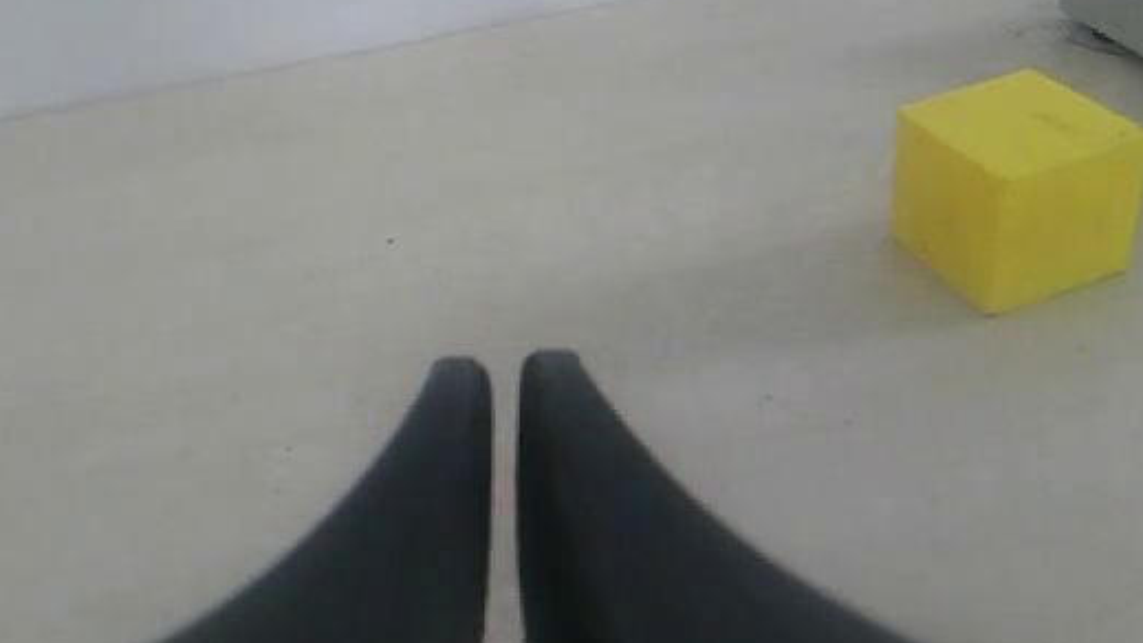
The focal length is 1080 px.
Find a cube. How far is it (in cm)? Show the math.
Position in the image: (1020, 177)
Endpoints: (991, 80), (1054, 291)
Size in pixels = √((1054 - 991)² + (291 - 80)²) = 220 px
Real size ≈ 8.2 cm
Distance from the camera = focal length · real size / size in pixels = 1080 · 8.2 / 220 = 40.3 cm
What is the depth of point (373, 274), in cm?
46.4
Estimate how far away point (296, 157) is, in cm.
56.1
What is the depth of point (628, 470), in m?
0.089
